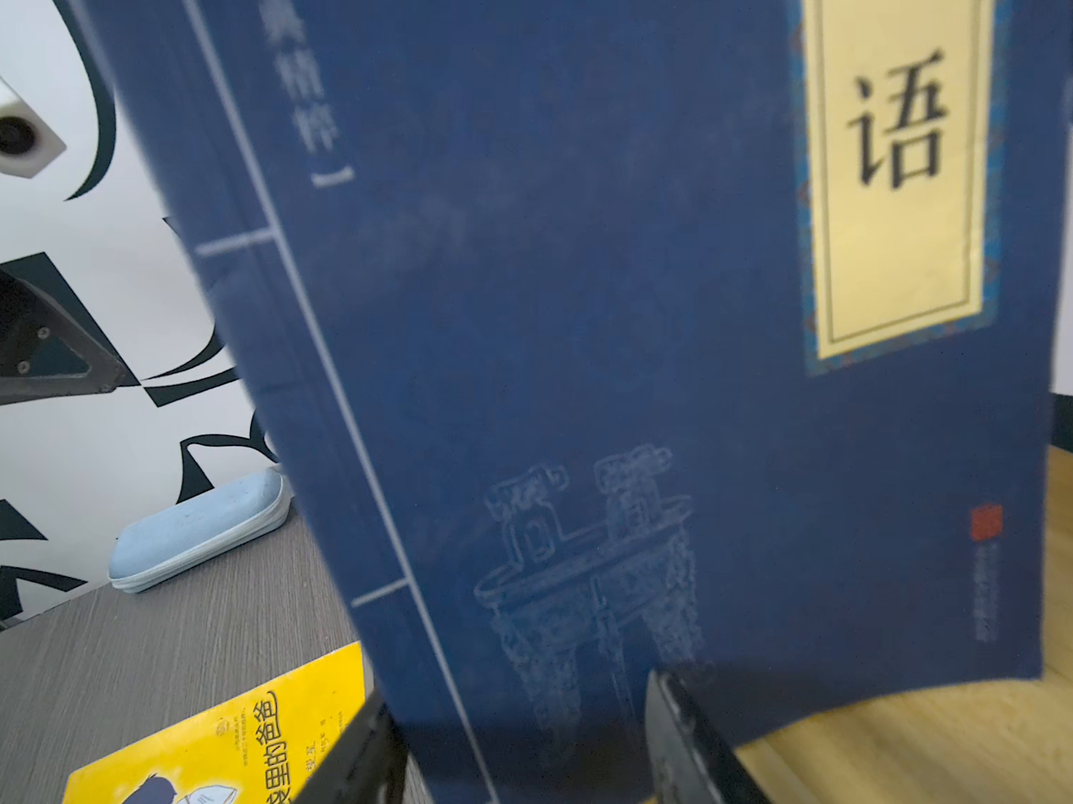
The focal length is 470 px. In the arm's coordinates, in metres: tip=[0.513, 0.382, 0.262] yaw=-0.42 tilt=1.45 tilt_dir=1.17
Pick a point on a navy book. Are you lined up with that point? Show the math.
Navy book: pixel (626, 269)
Going straight down, the gripper lands at: (528, 694)
Gap right in the picture ≈ 0.027 m
Gap up in the picture ≈ 0.022 m
Picture right, in the arm's axes = (cos(yaw), sin(yaw)) = (cos(-0.42), sin(-0.42)) = (0.913, -0.408)
Picture up, in the arm's axes = (-sin(yaw), cos(yaw)) = (0.408, 0.913)
Move = gap right · picture right + gap up · picture up = 0.027 · (0.913, -0.408) + 0.022 · (0.408, 0.913) = (0.034, 0.009) m
New position = tip + move = (0.513, 0.382) + (0.034, 0.009) = (0.547, 0.391) m
Distance to move = √(0.034² + 0.009²) = 0.035 m
Lined up (within 0.02 m)? 0.035 ≥ 0.02, so no
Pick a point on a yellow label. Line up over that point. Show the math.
Yellow label: pixel (897, 57)
Going straight down, the gripper lands at: (528, 694)
Gap right in the picture ≈ 0.071 m
Gap up in the picture ≈ 0.036 m
Picture right, in the arm's axes = (cos(yaw), sin(yaw)) = (cos(-0.42), sin(-0.42)) = (0.913, -0.408)
Picture up, in the arm's axes = (-sin(yaw), cos(yaw)) = (0.408, 0.913)
Move = gap right · picture right + gap up · picture up = 0.071 · (0.913, -0.408) + 0.036 · (0.408, 0.913) = (0.080, 0.004) m
New position = tip + move = (0.513, 0.382) + (0.080, 0.004) = (0.593, 0.386) m
Distance to move = √(0.080² + 0.004²) = 0.080 m
Lined up to begin with (within 0.02 m)? 0.080 ≥ 0.02, so no
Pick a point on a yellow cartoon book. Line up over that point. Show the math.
Yellow cartoon book: pixel (210, 777)
Going straight down, the gripper lands at: (528, 694)
Gap right in the picture ≈ -0.252 m
Gap up in the picture ≈ 0.092 m, ignoring height (the point only appears below the landing spot because of the viewpoint)
Picture right, in the arm's axes = (cos(yaw), sin(yaw)) = (cos(-0.42), sin(-0.42)) = (0.913, -0.408)
Picture up, in the arm's axes = (-sin(yaw), cos(yaw)) = (0.408, 0.913)
Move = gap right · picture right + gap up · picture up = -0.252 · (0.913, -0.408) + 0.092 · (0.408, 0.913) = (-0.193, 0.187) m
New position = tip + move = (0.513, 0.382) + (-0.193, 0.187) = (0.320, 0.569) m
Distance to move = √((-0.193)² + 0.187²) = 0.269 m
Lined up to begin with (within 0.02 m)? 0.269 ≥ 0.02, so no
